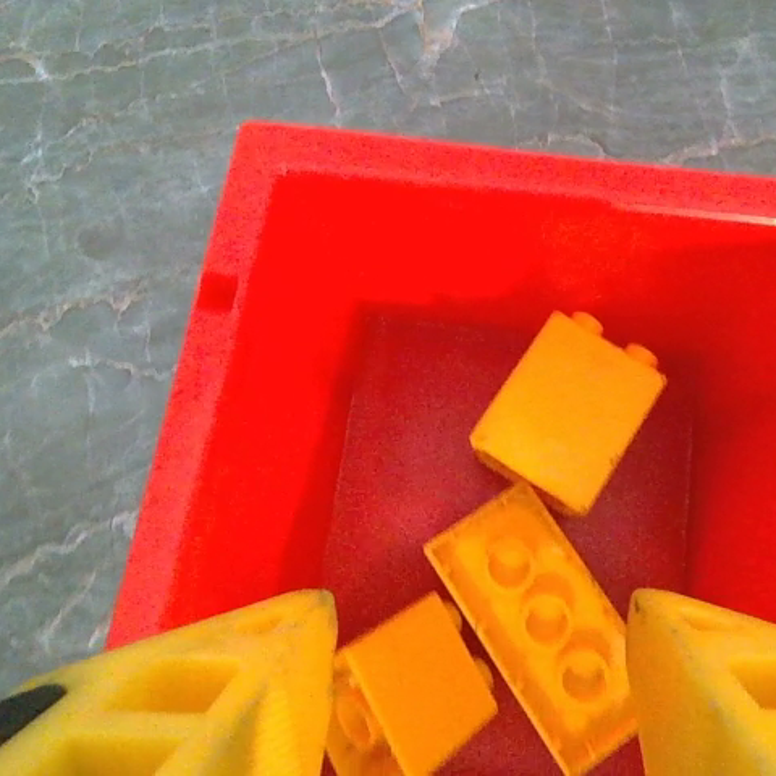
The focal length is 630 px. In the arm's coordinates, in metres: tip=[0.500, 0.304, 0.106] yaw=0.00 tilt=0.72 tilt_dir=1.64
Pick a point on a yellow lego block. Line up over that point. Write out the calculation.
Yellow lego block: pixel (513, 573)
Going straight down, the gripper lands at: (499, 594)
Error right in the picture ~ 0.003 m
Error up in the picture ~ 0.005 m
Picture right, in the arm's axes = (cos(yaw), sin(yaw)) = (cos(0.00), sin(0.00)) = (1.000, 0.000)
Picture up, in the arm's axes = (-sin(yaw), cos(yaw)) = (0.000, 1.000)
Move = error right * picture right + error up * picture up = 0.003 * (1.000, 0.000) + 0.005 * (0.000, 1.000) = (0.003, 0.005) m
Target = tip + move = (0.500, 0.304) + (0.003, 0.005) = (0.503, 0.309) m
Distance to move = sqrt(0.003**2 + 0.005**2) = 0.006 m
Lined up before moving (within 0.02 m)? 0.006 < 0.02, so yes
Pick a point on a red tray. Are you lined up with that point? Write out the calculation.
Red tray: pixel (383, 274)
Going straight down, the gripper lands at: (499, 594)
Error right in the picture ~ -0.028 m
Error up in the picture ~ 0.077 m
Picture right, in the arm's axes = (cos(yaw), sin(yaw)) = (cos(0.00), sin(0.00)) = (1.000, 0.000)
Picture up, in the arm's axes = (-sin(yaw), cos(yaw)) = (0.000, 1.000)
Move = error right * picture right + error up * picture up = -0.028 * (1.000, 0.000) + 0.077 * (0.000, 1.000) = (-0.028, 0.077) m
Target = tip + move = (0.500, 0.304) + (-0.028, 0.077) = (0.472, 0.381) m
Distance to move = sqrt((-0.028)**2 + 0.077**2) = 0.082 m
Lined up (within 0.02 m)? 0.082 >= 0.02, so no
